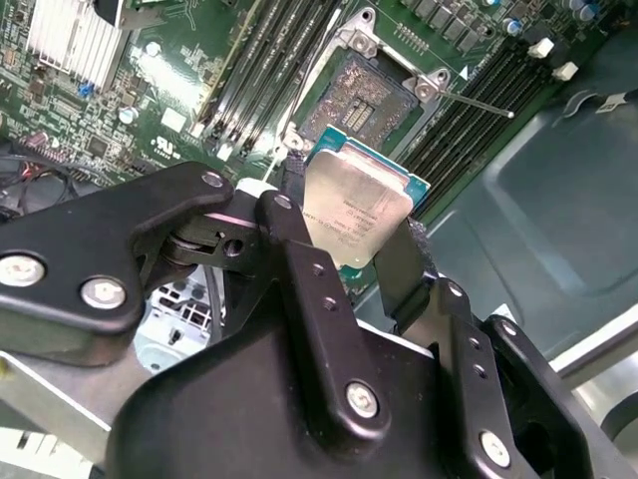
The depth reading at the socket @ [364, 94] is 23.8 cm.
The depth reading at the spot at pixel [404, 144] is 25.3 cm.
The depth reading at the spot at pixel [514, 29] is 21.1 cm.
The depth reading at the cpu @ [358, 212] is 14.8 cm.
